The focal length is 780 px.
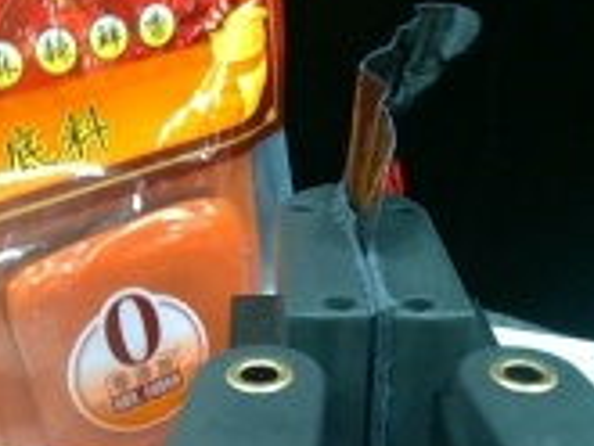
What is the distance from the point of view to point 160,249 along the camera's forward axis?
0.182m

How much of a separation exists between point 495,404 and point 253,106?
130 millimetres

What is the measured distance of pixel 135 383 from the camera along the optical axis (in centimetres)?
18.6

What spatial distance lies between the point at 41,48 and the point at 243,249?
0.220ft

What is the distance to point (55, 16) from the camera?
161mm

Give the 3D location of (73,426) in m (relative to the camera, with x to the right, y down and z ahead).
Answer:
(-0.053, 0.048, 0.180)

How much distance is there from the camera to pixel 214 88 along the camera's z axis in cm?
18.5

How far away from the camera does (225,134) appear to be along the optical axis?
0.189 m

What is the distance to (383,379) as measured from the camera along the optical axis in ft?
0.299

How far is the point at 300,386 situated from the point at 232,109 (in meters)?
0.120

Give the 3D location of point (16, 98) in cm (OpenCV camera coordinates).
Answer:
(-5.7, -2.5, 16.1)

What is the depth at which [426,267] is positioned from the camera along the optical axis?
10.1 centimetres

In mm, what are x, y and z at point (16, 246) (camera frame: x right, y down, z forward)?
(-60, 5, 166)

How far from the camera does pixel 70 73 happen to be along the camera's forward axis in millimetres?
166

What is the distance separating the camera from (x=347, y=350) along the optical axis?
0.091 m
